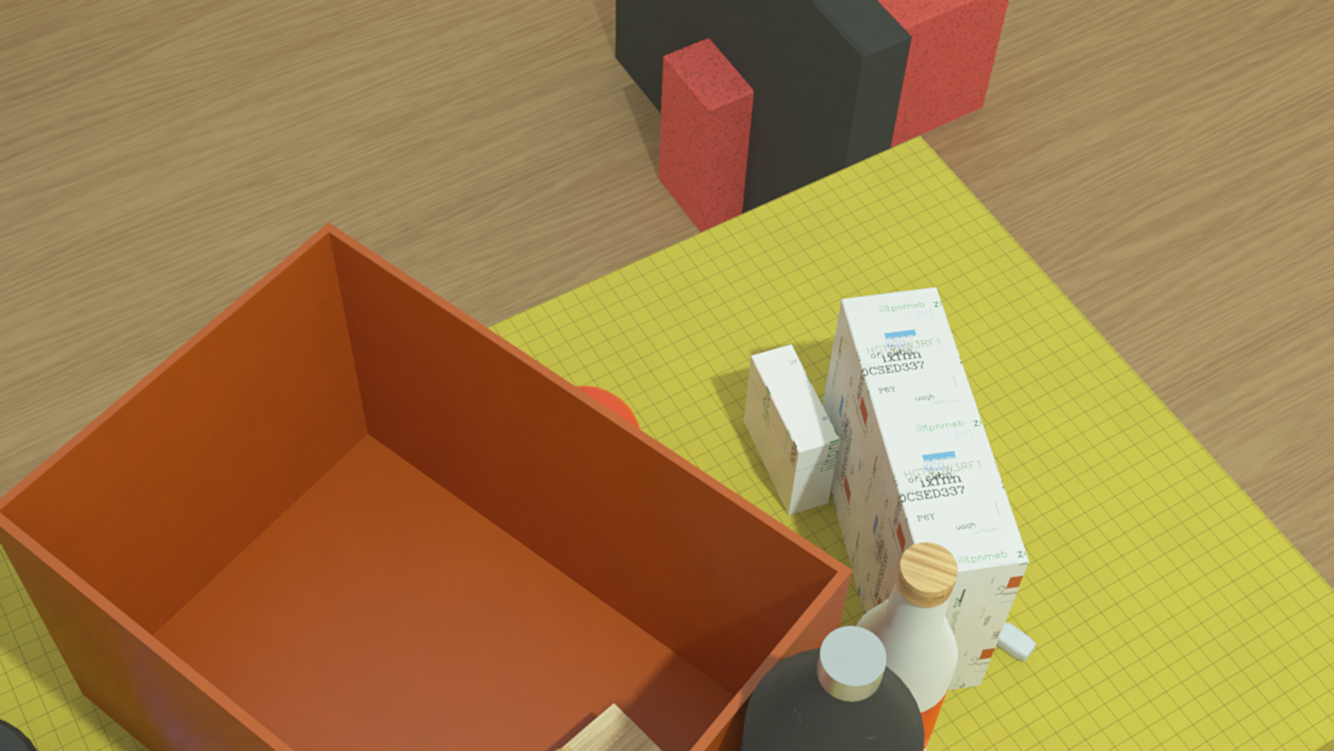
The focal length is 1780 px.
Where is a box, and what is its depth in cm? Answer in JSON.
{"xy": [790, 429], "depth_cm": 115.7}
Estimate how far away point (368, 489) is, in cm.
121.0
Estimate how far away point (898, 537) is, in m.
1.052
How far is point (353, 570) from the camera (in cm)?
117.4
